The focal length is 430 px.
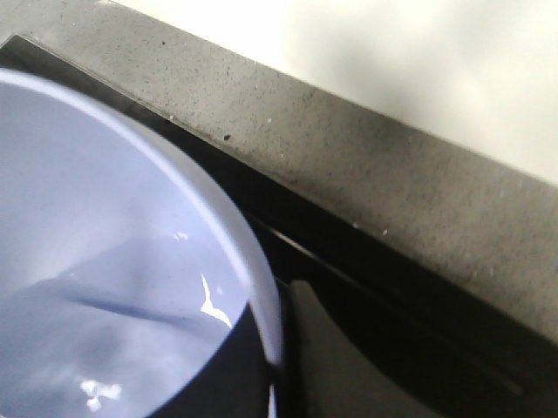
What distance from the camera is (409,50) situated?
1.024 ft

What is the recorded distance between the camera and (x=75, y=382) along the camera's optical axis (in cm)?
15.0

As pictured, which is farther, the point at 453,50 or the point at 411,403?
the point at 453,50

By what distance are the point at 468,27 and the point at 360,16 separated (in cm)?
7.8

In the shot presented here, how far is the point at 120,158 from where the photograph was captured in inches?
5.06

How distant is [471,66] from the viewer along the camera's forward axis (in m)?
0.291

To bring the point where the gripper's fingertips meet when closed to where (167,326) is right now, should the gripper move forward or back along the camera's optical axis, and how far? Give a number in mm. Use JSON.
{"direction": "forward", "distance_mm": 32}

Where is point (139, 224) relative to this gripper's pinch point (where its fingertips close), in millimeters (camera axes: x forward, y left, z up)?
(26, 48, 24)

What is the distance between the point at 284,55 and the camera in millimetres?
414

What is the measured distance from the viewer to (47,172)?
5.44 inches

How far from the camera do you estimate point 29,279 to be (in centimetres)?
15.2

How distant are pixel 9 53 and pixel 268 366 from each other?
2.109 ft

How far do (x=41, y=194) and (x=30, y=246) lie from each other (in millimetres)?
21

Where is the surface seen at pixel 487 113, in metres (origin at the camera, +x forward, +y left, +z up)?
(0.321, -0.153, 0.065)

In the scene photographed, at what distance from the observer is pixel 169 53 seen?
1.611 ft

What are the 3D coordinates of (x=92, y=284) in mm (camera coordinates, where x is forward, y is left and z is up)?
(153, 68, -30)

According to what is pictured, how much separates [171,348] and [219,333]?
2.1 centimetres

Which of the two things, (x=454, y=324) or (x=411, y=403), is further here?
(x=454, y=324)

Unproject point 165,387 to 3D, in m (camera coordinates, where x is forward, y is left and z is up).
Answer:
(0.146, 0.040, -0.064)

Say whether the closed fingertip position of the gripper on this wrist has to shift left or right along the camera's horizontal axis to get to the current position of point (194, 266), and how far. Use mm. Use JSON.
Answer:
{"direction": "left", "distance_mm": 29}

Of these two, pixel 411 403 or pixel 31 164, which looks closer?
pixel 411 403

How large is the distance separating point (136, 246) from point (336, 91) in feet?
1.019

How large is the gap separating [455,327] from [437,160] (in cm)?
13.5

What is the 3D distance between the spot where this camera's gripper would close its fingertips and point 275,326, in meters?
0.025

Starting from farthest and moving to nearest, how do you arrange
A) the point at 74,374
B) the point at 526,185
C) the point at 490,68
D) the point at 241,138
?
1. the point at 241,138
2. the point at 526,185
3. the point at 490,68
4. the point at 74,374

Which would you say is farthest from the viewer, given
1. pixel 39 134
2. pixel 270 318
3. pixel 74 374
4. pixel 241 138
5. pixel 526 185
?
pixel 241 138

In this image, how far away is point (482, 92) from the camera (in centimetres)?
30.6
